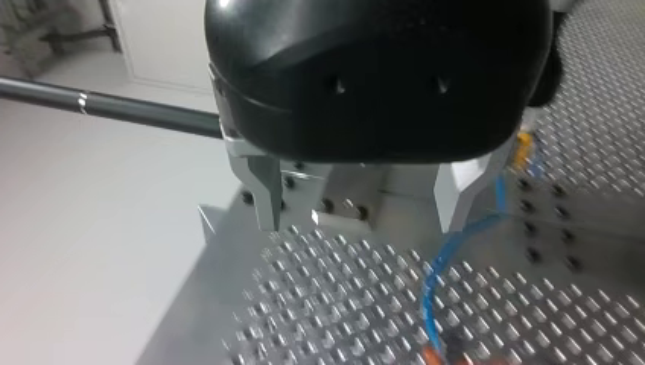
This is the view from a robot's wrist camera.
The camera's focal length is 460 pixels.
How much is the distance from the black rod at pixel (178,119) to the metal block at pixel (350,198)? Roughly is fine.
Around 269mm, point to point.
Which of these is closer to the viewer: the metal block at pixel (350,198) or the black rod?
It looks like the metal block is nearer.
